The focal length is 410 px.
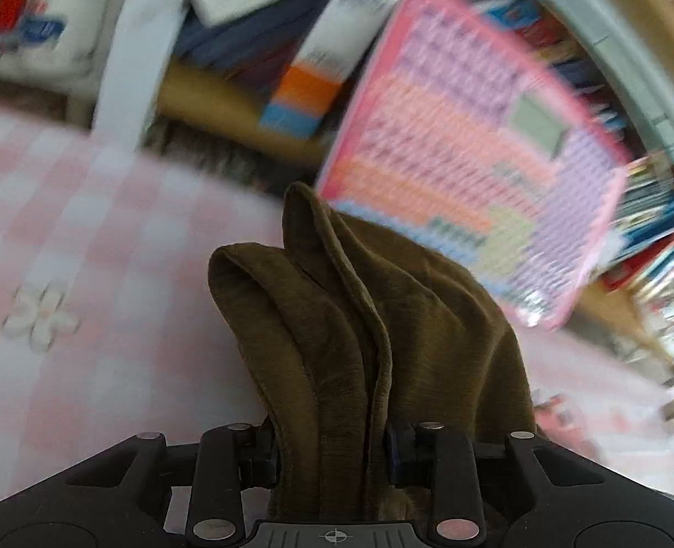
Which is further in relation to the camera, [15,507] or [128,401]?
[128,401]

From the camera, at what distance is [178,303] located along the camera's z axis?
8.00 inches

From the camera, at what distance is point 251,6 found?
8.24 inches

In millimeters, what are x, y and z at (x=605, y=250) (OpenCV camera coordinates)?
(332, -35, 439)

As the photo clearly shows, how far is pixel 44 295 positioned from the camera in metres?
0.16

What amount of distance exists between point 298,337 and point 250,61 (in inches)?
10.81

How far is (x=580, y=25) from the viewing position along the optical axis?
259mm

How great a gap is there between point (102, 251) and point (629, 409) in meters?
0.57

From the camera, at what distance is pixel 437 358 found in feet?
0.53

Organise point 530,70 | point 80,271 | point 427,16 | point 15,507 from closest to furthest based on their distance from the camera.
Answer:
point 15,507
point 80,271
point 427,16
point 530,70

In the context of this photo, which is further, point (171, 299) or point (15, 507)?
point (171, 299)

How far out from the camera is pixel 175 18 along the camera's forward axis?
0.22 metres

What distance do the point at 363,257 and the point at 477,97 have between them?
0.19m

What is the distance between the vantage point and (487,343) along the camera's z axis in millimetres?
175

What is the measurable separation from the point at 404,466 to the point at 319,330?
0.06 metres

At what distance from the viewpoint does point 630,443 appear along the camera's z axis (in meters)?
0.36

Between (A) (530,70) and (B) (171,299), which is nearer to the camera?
(B) (171,299)

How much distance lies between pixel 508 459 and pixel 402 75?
0.25 metres

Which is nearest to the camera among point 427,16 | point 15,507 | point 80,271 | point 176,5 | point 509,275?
point 15,507

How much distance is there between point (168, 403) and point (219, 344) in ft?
0.14

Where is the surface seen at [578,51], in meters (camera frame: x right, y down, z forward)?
(0.222, -0.213, 0.299)

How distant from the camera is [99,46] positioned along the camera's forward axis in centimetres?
27.7

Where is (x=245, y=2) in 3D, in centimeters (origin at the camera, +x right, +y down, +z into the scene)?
(-5.4, -16.3, 20.5)
